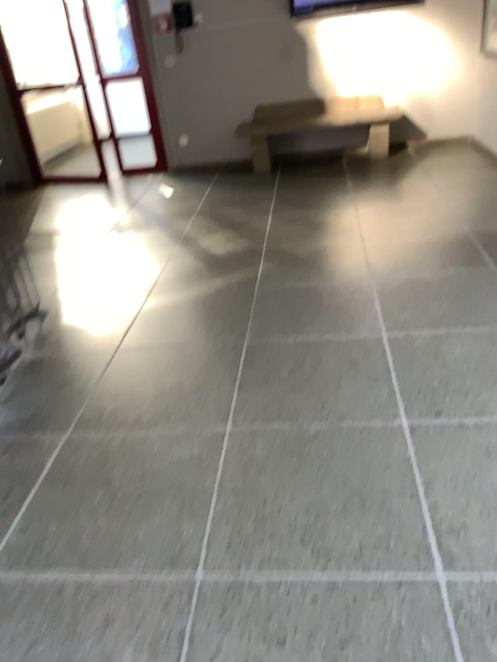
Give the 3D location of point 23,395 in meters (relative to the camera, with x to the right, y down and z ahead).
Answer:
(-1.08, 0.32, 2.63)

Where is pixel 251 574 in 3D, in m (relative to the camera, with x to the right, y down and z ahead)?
(0.00, 0.72, 1.62)

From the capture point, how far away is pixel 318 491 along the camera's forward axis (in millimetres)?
1876

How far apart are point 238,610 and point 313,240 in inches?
115

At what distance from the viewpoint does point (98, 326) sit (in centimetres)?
319

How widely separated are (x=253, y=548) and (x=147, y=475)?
539 mm

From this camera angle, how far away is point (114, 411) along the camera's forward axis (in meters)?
2.44

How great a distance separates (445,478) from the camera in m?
1.86

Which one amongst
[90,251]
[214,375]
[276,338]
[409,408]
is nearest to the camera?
[409,408]

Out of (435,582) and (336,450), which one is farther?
(336,450)

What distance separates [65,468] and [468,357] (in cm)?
178

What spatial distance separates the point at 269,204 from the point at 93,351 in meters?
2.59

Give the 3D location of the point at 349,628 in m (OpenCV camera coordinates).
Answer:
(0.26, 0.78, 1.44)

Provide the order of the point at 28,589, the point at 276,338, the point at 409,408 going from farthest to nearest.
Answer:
the point at 276,338 > the point at 409,408 > the point at 28,589

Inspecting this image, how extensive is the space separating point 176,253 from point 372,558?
9.65 ft

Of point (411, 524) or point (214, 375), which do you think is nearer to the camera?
point (411, 524)

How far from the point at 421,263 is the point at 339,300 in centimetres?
68

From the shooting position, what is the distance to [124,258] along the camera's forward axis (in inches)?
163

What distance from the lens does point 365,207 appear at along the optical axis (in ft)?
14.9

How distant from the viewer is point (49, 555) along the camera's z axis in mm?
1773

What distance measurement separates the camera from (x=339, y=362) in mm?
2562

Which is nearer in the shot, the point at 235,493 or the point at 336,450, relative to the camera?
the point at 235,493

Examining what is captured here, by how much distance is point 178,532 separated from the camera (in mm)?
1791
